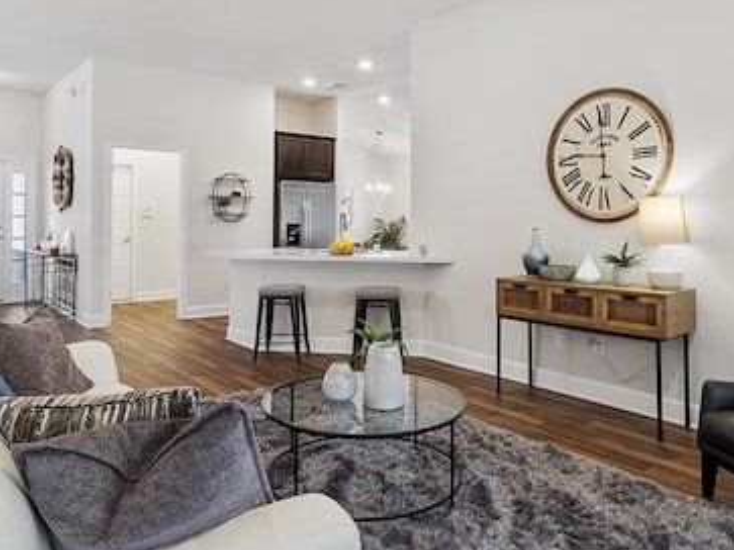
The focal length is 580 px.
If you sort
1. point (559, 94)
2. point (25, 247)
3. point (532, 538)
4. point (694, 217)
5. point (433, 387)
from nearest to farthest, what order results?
point (532, 538)
point (433, 387)
point (694, 217)
point (559, 94)
point (25, 247)

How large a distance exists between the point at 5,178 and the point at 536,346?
7719 millimetres

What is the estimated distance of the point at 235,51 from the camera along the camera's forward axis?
5959mm

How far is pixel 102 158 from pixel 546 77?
4.78 m

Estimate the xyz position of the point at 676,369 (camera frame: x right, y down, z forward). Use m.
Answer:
(1.88, 0.56, 3.52)

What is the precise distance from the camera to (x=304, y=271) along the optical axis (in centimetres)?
537

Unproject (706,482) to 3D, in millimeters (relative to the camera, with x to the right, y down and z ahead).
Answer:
(1459, 877, 2535)

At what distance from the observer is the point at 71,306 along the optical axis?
7.14m

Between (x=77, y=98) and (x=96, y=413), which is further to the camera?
(x=77, y=98)

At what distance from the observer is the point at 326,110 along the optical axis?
8.49 metres

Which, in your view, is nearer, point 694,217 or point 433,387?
point 433,387

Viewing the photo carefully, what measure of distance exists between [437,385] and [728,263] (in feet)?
6.10

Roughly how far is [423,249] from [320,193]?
12.0 feet

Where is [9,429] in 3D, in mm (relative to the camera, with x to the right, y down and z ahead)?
(-770, 327, 1319)

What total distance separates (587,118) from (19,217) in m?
8.00

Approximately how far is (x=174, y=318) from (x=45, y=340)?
4.83m

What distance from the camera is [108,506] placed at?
3.89ft

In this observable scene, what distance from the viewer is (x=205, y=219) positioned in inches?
282

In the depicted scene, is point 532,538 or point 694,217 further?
point 694,217

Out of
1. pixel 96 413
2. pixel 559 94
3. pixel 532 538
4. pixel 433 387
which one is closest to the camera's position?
pixel 96 413

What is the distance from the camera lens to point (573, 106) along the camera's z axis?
3.83 meters

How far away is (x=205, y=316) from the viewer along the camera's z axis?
7172 millimetres

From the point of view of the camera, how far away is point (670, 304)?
10.4 ft
